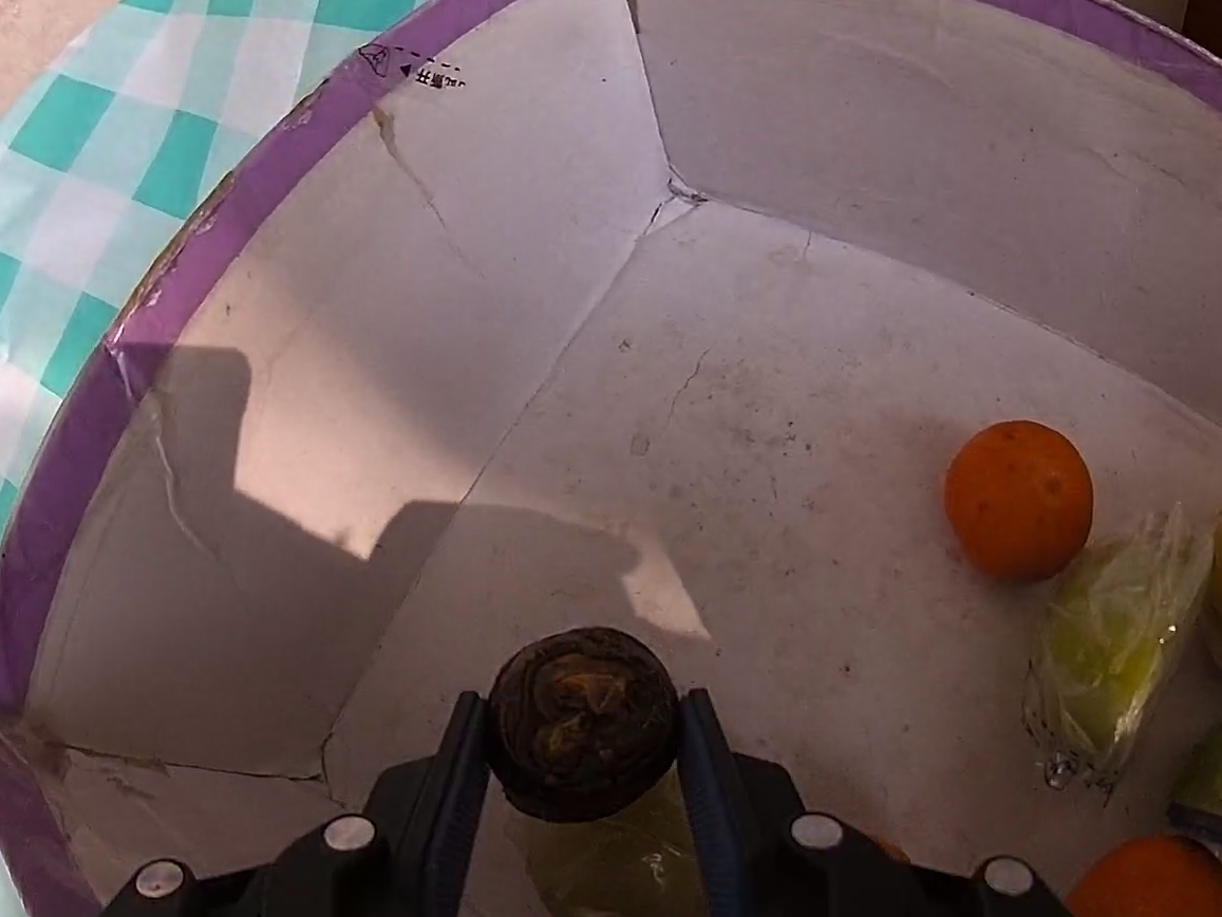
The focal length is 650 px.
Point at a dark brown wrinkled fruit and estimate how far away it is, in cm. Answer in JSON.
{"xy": [580, 707], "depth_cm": 10.9}
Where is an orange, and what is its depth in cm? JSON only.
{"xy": [1020, 488], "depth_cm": 12.7}
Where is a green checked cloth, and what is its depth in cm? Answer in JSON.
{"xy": [111, 173], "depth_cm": 24.4}
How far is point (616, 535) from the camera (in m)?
0.18
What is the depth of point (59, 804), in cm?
7.8
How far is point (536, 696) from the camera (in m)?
0.11
